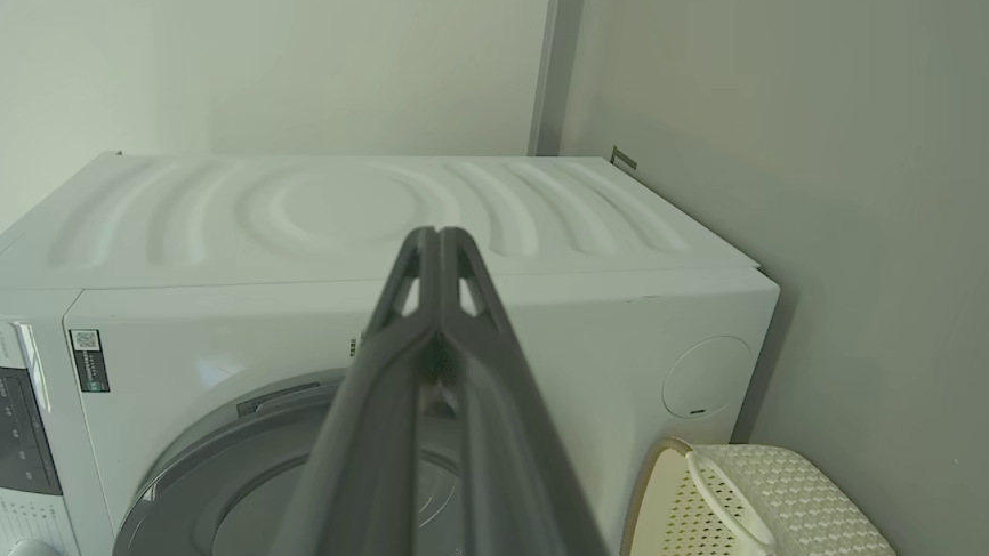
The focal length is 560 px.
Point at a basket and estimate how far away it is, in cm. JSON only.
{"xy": [807, 549], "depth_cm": 41.3}
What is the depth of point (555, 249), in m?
0.58
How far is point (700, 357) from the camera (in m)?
0.54
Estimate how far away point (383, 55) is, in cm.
96.0
